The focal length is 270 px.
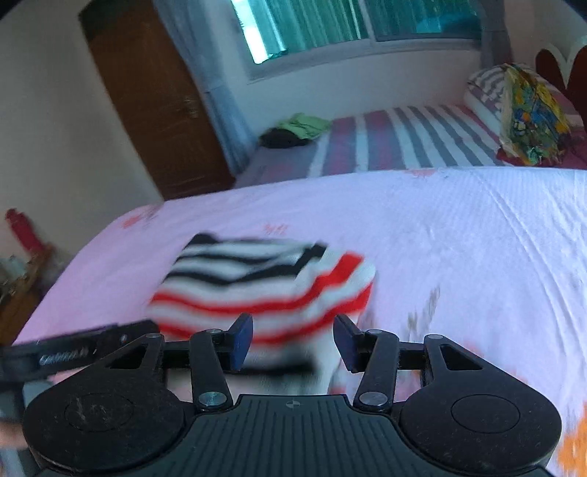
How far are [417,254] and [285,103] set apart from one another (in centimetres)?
160.3

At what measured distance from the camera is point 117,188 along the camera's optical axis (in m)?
1.96

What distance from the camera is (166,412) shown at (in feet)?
0.16

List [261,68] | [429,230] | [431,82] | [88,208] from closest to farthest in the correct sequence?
1. [429,230]
2. [431,82]
3. [261,68]
4. [88,208]

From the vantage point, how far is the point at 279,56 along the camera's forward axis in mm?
1385

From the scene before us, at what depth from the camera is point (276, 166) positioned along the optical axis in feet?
3.87

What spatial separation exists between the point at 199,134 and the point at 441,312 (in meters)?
1.95

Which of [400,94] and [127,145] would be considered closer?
[400,94]

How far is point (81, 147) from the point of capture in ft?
5.22

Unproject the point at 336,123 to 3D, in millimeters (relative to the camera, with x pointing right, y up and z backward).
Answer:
(276, 746, -1422)

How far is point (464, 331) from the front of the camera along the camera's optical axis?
0.552 feet

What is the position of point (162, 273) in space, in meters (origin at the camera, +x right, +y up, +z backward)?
(-0.170, -0.027, -0.339)

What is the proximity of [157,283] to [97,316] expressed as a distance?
110mm

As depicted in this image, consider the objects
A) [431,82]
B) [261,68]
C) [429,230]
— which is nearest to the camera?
[429,230]

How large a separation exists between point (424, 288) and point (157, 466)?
226mm

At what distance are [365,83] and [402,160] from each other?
0.81 metres

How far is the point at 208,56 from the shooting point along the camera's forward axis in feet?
4.31

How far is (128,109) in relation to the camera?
1.70 metres

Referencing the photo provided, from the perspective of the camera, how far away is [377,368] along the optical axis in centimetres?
7.0

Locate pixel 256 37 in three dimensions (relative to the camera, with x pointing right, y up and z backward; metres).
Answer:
(-0.212, 1.428, -1.374)

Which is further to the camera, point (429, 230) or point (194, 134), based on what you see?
point (194, 134)

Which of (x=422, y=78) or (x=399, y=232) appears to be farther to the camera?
(x=422, y=78)

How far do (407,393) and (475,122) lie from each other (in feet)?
4.71
